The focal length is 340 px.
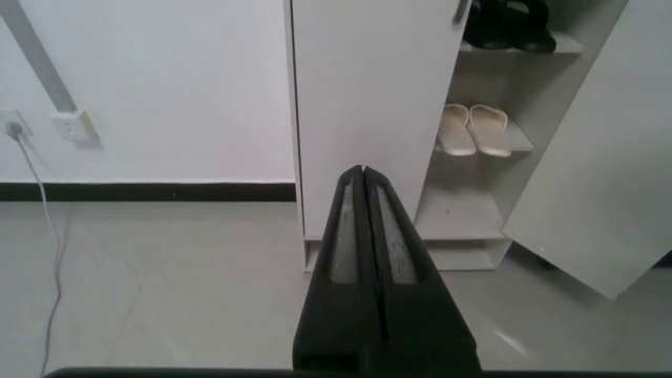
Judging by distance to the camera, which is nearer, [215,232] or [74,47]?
[74,47]

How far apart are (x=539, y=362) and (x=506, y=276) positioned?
224 millimetres

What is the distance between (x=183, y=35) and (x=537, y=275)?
3.457 feet

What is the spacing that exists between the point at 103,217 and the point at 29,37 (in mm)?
494

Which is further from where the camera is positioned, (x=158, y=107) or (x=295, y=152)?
(x=158, y=107)

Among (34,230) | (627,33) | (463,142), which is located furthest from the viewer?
(34,230)

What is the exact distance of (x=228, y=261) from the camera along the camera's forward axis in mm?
917

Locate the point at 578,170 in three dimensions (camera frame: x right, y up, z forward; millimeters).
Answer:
(451, 42, 636)

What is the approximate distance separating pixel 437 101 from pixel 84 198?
105.7 cm

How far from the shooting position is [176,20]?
721mm

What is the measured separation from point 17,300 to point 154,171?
1.444ft

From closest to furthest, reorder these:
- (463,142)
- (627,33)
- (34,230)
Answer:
1. (627,33)
2. (463,142)
3. (34,230)

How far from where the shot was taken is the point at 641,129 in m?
0.541

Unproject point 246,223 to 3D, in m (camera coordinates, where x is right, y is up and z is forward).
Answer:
(-0.260, -0.087, 1.009)

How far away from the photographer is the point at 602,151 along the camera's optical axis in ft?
1.945

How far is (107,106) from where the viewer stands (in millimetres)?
850

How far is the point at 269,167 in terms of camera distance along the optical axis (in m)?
0.997

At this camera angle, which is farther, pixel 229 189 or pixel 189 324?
pixel 229 189

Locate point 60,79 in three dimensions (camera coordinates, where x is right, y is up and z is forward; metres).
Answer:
(-0.641, 0.266, 0.798)

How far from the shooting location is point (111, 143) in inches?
36.36

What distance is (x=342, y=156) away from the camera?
2.057 ft

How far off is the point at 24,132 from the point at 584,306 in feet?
4.966

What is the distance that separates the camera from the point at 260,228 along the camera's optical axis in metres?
0.999
